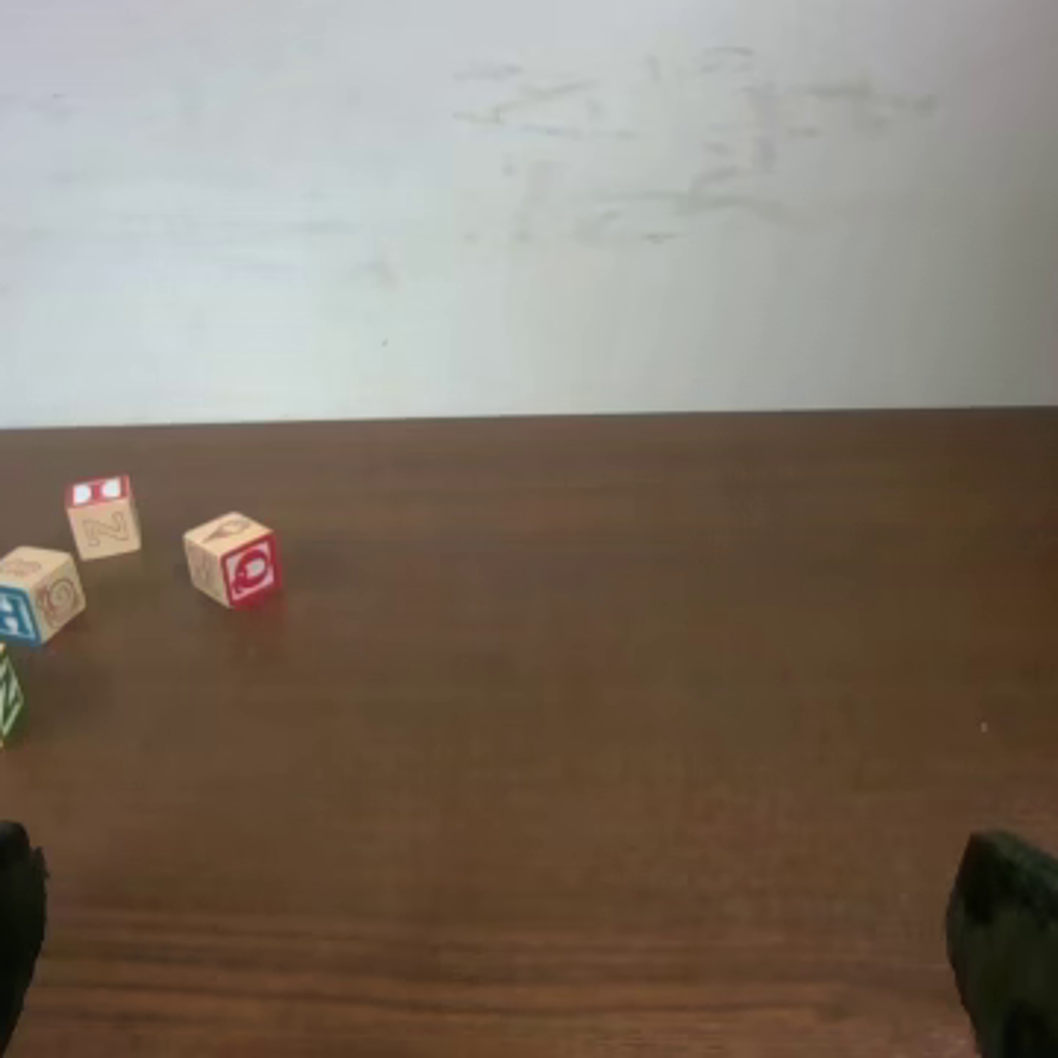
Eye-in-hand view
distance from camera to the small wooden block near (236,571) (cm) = 43.8
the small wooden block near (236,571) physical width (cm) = 4.2
